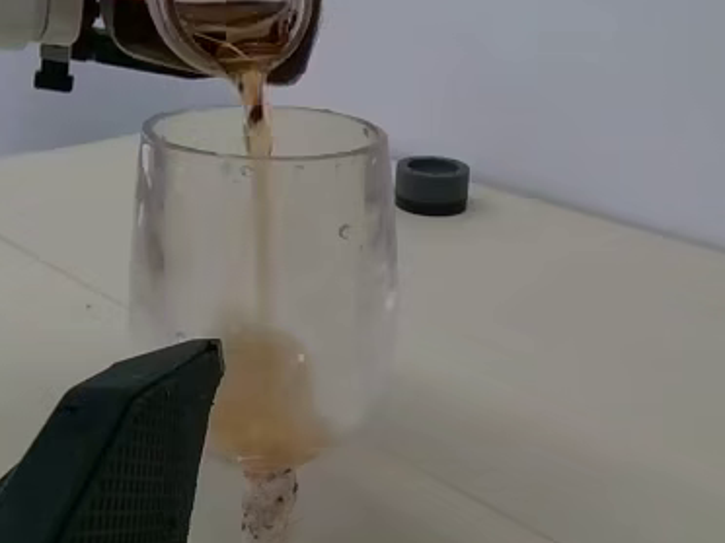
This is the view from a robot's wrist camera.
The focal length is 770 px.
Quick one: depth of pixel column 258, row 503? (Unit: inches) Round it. 8 in
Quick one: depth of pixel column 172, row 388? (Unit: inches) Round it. 3 in
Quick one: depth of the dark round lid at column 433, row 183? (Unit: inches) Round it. 26 in
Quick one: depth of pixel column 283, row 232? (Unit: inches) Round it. 7 in
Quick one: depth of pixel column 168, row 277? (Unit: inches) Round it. 7 in
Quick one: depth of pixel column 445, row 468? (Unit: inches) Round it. 13 in
